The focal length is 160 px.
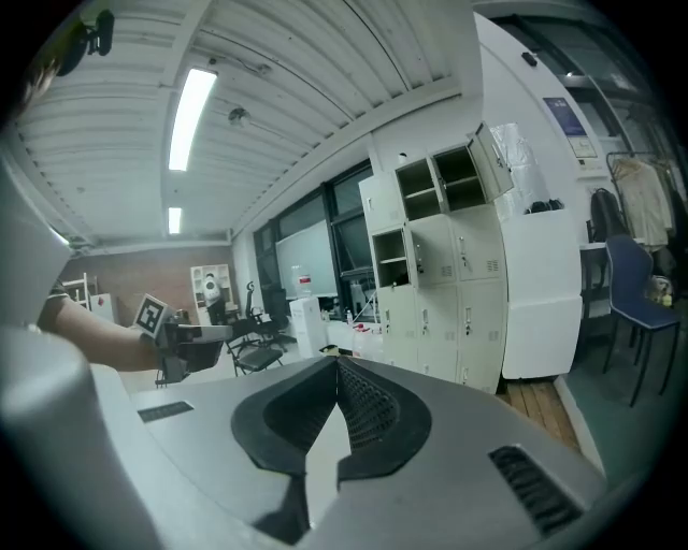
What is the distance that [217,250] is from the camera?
12.764ft

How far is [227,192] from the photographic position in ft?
7.900

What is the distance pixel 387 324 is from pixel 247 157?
2680mm

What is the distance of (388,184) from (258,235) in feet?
12.266

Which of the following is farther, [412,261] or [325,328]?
[325,328]

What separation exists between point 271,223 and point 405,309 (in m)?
3.384

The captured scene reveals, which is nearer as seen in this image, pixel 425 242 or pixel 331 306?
pixel 425 242

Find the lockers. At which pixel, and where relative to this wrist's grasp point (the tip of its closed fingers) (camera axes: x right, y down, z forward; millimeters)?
(442, 285), offset (678, 8, 868)

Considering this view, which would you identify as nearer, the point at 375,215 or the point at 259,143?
the point at 375,215

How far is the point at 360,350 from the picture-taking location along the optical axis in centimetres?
167.5

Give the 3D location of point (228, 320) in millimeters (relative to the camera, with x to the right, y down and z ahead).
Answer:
(-2301, 914, 2879)

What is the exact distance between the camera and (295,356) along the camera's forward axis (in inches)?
87.59

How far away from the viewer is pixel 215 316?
295.1cm

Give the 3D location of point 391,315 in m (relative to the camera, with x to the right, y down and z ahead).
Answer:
(0.397, 0.308, 1.222)

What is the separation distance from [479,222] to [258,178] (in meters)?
3.007

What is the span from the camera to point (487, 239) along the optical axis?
77.1cm

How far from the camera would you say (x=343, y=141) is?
1696 mm

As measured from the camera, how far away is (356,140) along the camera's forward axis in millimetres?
1658
